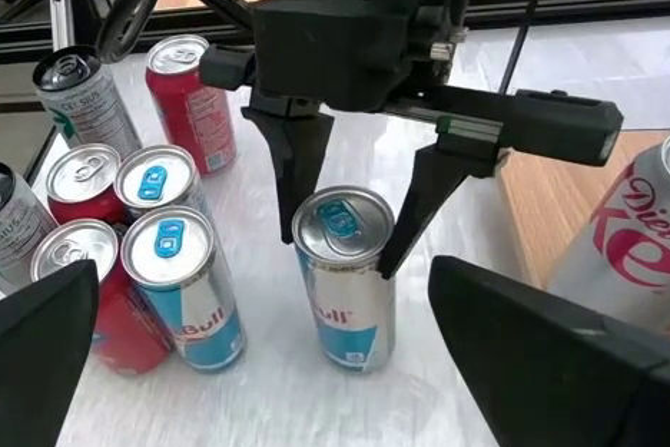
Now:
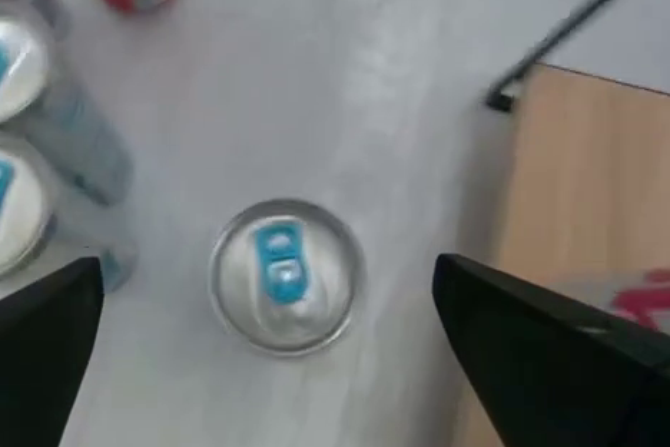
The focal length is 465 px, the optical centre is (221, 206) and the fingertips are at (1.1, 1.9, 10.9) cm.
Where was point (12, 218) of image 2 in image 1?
[188, 251]
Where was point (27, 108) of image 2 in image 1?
[181, 195]
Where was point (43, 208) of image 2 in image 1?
[207, 244]
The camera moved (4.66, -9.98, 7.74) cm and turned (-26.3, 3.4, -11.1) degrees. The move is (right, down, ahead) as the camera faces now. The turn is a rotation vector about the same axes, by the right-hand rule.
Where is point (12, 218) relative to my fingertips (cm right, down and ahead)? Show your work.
Same point in image 1: (188, 251)
Lens distortion: small
Without the rotation = (188, 251) rotated by (26.3, -3.4, 11.1) degrees = (170, 20)
Parallax in y = 20 - 218 = -198 px
Pixels from centre = 20 - 206 = -186 px
Depth = (focal length * move down - pixels from centre * move ahead) / parallax = (465 * (-9.98) - (-186) * 7.74) / (-198) = (-4640.7 - (-1439.64)) / (-198) = -3201.06 / (-198) = 16.2 cm
Right of the camera = (x - centre x) * depth / focal length = (12 - 221) * 16.2 / 465 = -7.3 cm
Down from the camera = (y - centre y) * depth / focal length = (218 - 206) * 16.2 / 465 = 0.4 cm
From the fingertips = (right, down, depth) - fingertips = (-7.3, 0.4, 16.2) - (1.1, 1.9, 10.9) = (-8.4, -1.5, 5.3) cm
Between the fingers? no
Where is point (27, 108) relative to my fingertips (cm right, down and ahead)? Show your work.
Same point in image 1: (181, 195)
Lens distortion: small
Without the rotation = (181, 195) rotated by (26.3, -3.4, 11.1) degrees = (172, -49)
Parallax in y = -49 - 108 = -157 px
Pixels from centre = -49 - 206 = -255 px
Depth = (focal length * move down - pixels from centre * move ahead) / parallax = (465 * (-9.98) - (-255) * 7.74) / (-157) = (-4640.7 - (-1973.7)) / (-157) = -2667 / (-157) = 17.0 cm
Right of the camera = (x - centre x) * depth / focal length = (27 - 221) * 17.0 / 465 = -7.1 cm
Down from the camera = (y - centre y) * depth / focal length = (108 - 206) * 17.0 / 465 = -3.6 cm
From the fingertips = (right, down, depth) - fingertips = (-7.1, -3.6, 17.0) - (1.1, 1.9, 10.9) = (-8.2, -5.5, 6.1) cm
Between the fingers? no
